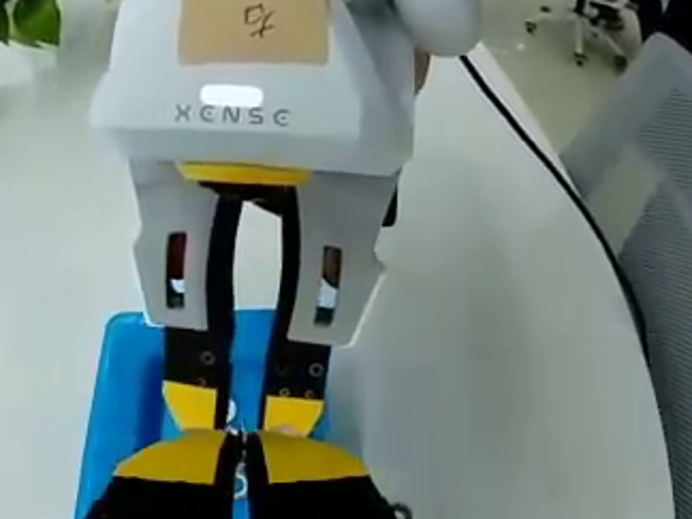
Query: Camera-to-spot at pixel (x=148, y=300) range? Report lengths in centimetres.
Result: Around 14cm
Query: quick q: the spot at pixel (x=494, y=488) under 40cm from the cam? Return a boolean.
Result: True
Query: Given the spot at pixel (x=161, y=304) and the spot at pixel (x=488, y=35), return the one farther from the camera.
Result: The spot at pixel (x=488, y=35)
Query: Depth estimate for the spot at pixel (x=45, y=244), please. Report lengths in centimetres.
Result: Around 32cm
